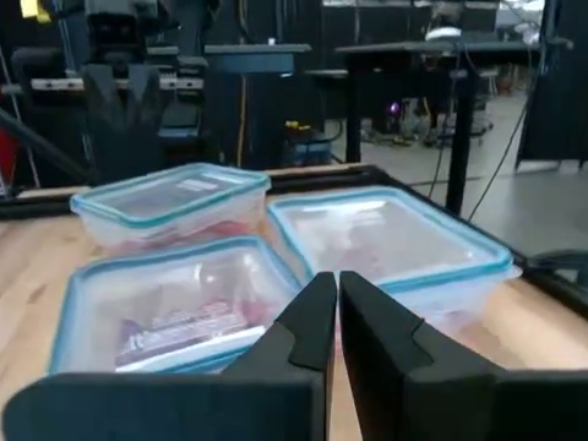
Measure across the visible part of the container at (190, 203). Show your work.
Actual span ≈ 23.0 cm
Edges: (83, 222), (265, 191)
Span in pixels = √((265 - 83)² + (222 - 191)²) = 185 px
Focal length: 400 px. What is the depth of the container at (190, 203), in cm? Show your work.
Depth = focal length · actual span / span in pixels = 400 · 23.0 / 185 = 49.7 cm
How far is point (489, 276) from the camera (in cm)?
32.2
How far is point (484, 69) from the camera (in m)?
1.378
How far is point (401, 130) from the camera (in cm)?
427.8
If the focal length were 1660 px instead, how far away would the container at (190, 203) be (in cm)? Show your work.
Depth = focal length · actual span / span in pixels = 1660 · 23.0 / 185 = 206.4 cm
